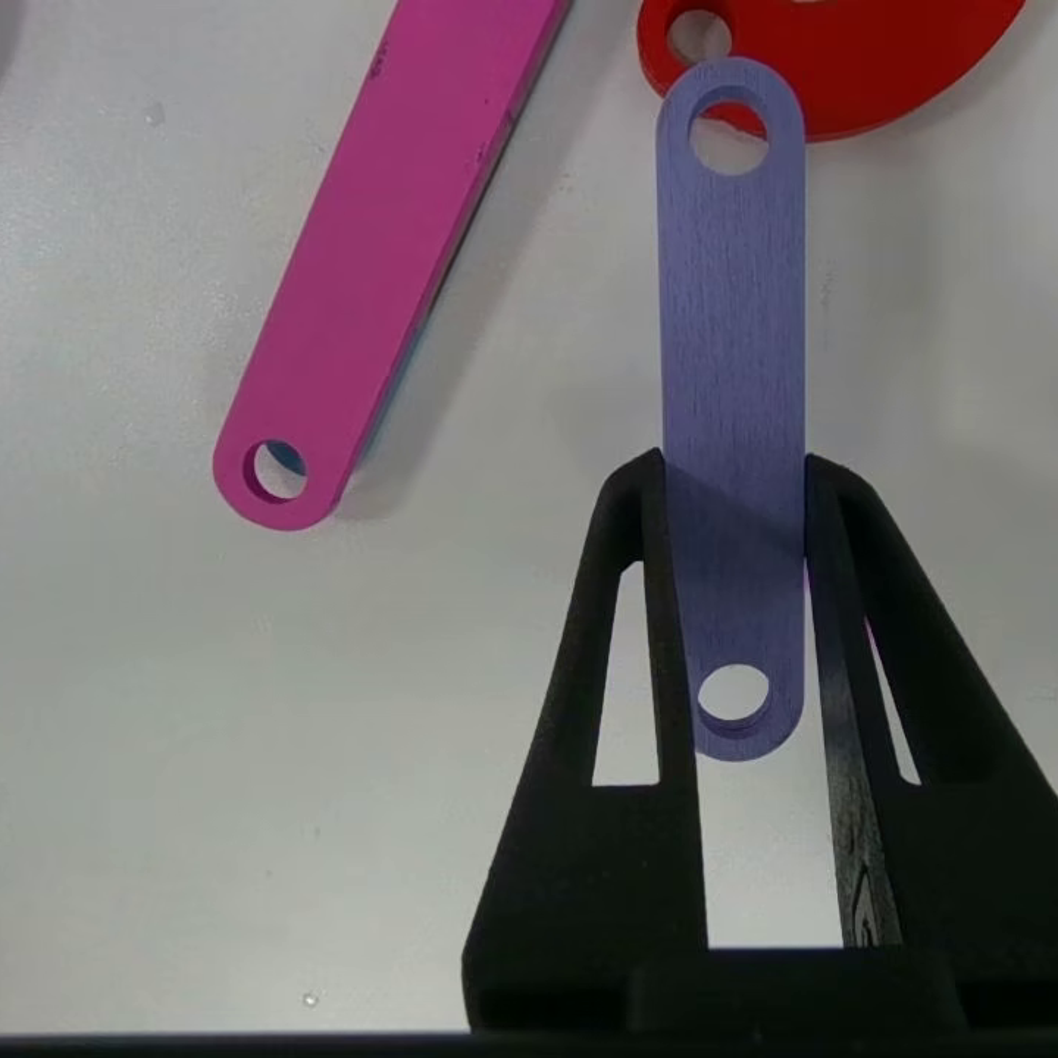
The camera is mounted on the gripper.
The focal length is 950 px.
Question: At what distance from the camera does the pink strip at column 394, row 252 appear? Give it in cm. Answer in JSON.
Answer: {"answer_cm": 13.6}

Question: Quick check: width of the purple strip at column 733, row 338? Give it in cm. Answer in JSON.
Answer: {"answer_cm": 1.8}

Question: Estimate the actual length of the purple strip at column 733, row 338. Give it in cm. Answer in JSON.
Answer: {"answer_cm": 8.9}

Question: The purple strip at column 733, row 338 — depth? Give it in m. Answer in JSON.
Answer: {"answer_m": 0.118}

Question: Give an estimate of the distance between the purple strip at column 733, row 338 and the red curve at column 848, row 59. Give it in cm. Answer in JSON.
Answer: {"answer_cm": 5.0}

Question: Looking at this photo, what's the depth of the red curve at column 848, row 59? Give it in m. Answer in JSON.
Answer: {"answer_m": 0.135}

